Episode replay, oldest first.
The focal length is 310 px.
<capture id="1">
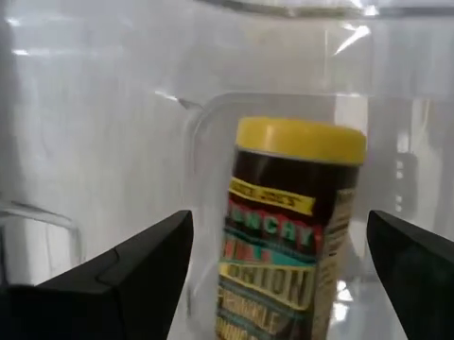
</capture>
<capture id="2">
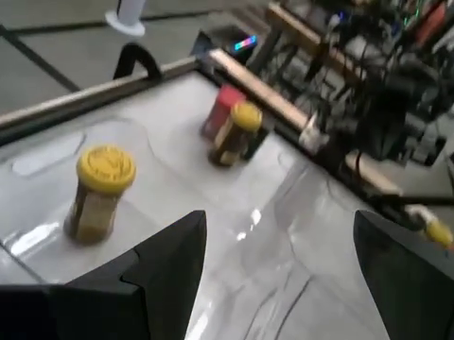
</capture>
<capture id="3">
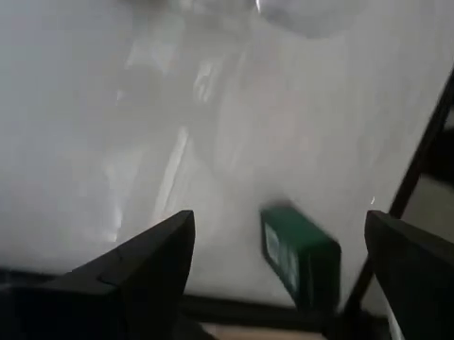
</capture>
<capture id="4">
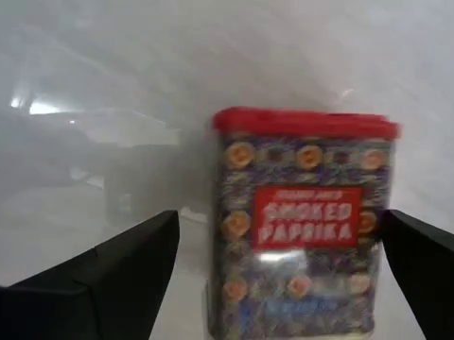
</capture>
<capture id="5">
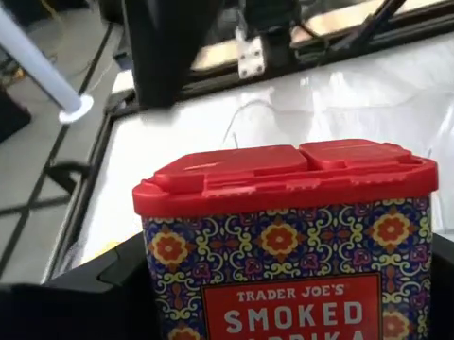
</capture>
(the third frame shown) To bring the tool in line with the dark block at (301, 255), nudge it right.
